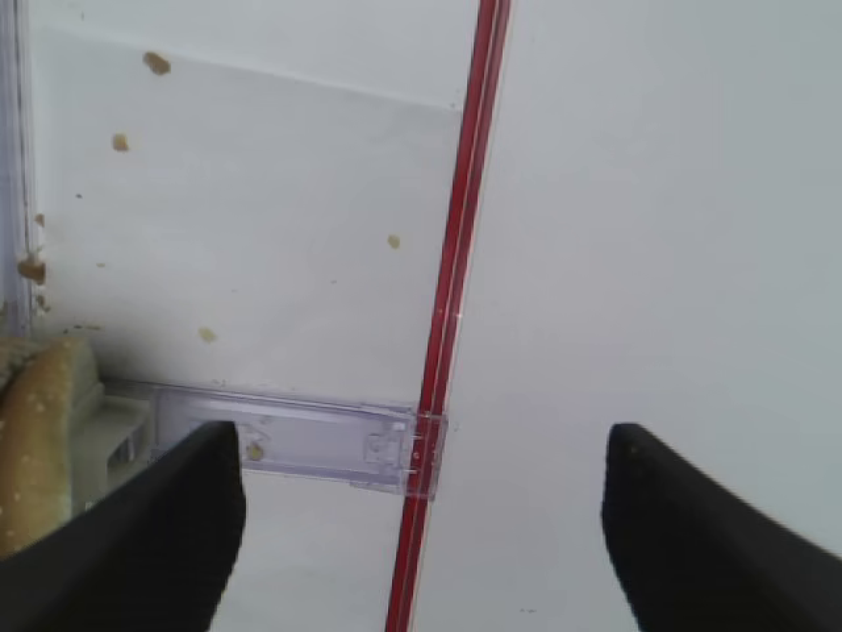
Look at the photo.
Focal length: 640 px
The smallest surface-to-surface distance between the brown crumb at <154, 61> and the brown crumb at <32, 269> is 8.5 cm.
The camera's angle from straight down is 20 degrees.
